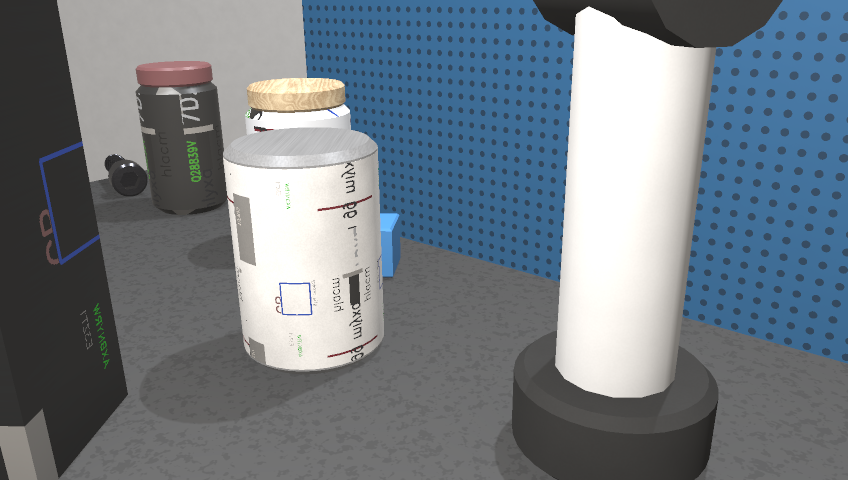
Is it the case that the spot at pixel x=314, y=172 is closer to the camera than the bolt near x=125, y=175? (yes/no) Yes
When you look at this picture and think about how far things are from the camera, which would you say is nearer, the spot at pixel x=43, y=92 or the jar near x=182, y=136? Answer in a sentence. From the camera's viewpoint, the closer of the spot at pixel x=43, y=92 and the jar near x=182, y=136 is the spot at pixel x=43, y=92.
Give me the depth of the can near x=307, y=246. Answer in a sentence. The can near x=307, y=246 is at a depth of 32.0 cm.
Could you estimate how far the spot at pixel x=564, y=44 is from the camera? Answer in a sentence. The z-distance from the camera to the spot at pixel x=564, y=44 is 64.9 cm.
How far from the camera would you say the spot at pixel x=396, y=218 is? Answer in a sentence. From the viewpoint of this photo, the spot at pixel x=396, y=218 is 47.0 cm away.
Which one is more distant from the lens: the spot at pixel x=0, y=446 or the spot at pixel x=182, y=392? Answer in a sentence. For the spot at pixel x=0, y=446 versus the spot at pixel x=182, y=392, the deeper object is the spot at pixel x=182, y=392.
